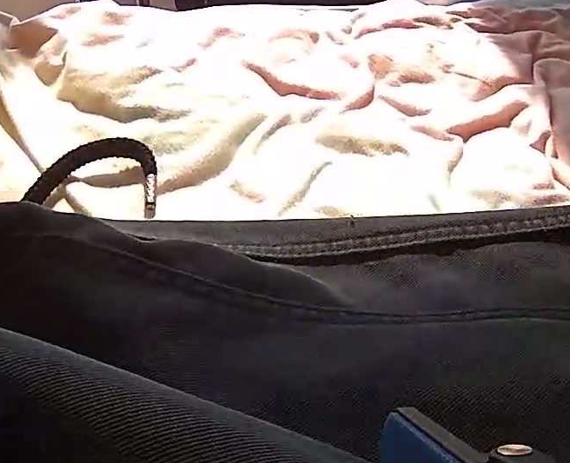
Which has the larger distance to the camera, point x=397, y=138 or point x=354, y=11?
point x=354, y=11
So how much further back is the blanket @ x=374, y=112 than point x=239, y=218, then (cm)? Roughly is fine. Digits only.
10
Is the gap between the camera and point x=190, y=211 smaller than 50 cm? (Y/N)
Y.
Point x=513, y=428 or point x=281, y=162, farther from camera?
point x=281, y=162
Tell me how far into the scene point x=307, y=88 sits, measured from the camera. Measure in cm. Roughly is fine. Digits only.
43
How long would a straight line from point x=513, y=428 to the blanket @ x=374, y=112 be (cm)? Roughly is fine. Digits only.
26
